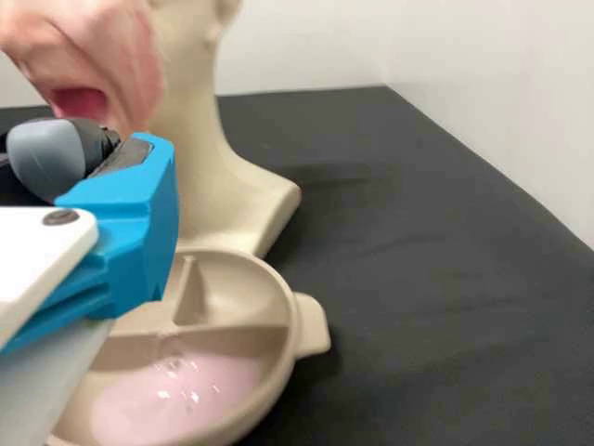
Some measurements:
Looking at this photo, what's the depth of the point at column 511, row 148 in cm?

Looks like 51.5 cm.

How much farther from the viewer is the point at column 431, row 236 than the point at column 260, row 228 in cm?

by 5.9 cm

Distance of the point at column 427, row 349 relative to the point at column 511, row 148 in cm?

It comes to 33.0 cm.

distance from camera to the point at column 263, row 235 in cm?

Estimated at 36.8 cm.

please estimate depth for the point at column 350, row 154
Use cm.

The point at column 350, row 154 sits about 60.4 cm away.

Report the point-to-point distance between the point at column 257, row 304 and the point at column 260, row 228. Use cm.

They're about 8.4 cm apart.

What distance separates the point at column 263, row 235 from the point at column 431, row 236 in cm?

Roughly 18.3 cm.

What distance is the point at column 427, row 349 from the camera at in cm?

I'd say 30.6 cm.

